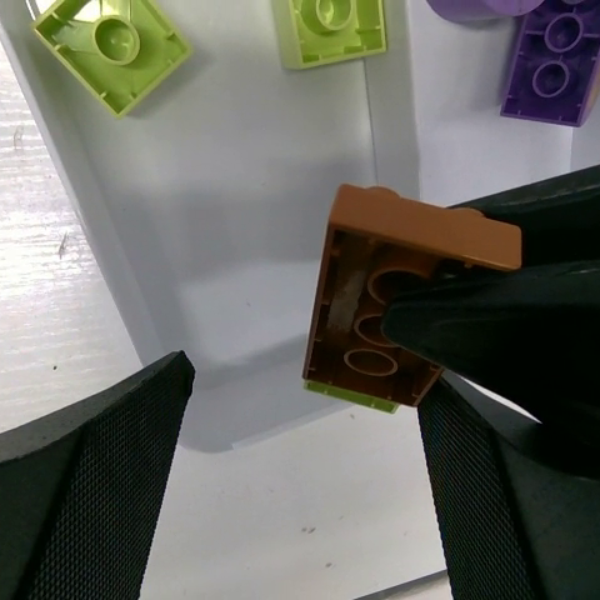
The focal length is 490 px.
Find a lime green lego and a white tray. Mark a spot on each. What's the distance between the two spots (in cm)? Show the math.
Lime green lego: at (323, 31), depth ≈ 15.9 cm
White tray: at (203, 193), depth ≈ 18.7 cm
Offset in the image plane ≈ 6.5 cm
Depth offset = 18.7 - 15.9 = 2.8 cm
Total distance = √(offset in the image plane² + depth offset²) = √(6.5² + 2.8²) = 7.1 cm
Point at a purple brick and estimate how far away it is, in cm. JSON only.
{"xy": [566, 36], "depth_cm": 18.2}
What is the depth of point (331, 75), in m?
0.184
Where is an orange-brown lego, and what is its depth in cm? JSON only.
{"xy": [389, 243], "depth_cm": 8.0}
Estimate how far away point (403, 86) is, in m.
0.166
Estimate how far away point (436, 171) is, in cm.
21.4
